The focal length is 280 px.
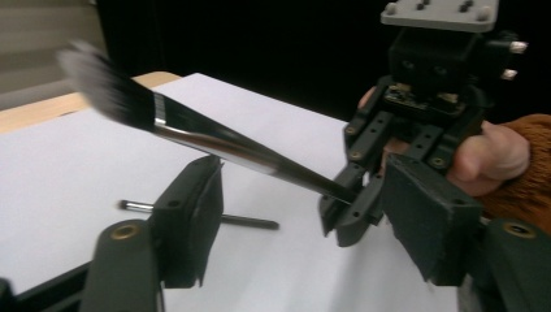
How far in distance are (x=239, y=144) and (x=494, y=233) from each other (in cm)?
6.2

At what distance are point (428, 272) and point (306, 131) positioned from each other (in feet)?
1.25

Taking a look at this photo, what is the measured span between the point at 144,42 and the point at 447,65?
1424 millimetres

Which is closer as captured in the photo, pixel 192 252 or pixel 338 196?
pixel 192 252

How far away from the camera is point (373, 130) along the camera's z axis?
0.606 feet

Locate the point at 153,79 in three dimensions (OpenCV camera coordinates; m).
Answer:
(-0.251, -0.156, 0.577)

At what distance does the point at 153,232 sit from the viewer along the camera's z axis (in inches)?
2.64

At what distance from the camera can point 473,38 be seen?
0.494ft

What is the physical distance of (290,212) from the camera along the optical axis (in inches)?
11.61

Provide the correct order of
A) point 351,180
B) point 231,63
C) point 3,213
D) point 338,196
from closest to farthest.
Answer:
point 338,196 < point 351,180 < point 3,213 < point 231,63

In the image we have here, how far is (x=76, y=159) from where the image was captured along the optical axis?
308 mm

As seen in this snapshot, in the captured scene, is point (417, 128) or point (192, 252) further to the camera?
point (417, 128)

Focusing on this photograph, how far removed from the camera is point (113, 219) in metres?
0.25

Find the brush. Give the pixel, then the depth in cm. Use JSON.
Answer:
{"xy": [215, 137], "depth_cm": 6.3}

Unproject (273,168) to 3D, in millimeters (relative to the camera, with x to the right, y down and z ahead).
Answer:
(-1, 4, 84)

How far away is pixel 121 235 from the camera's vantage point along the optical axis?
6.5 cm

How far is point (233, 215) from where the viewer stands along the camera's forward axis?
0.917 ft

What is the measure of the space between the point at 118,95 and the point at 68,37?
1762 millimetres

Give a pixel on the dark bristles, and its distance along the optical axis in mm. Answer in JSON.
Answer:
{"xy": [104, 81], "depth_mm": 45}
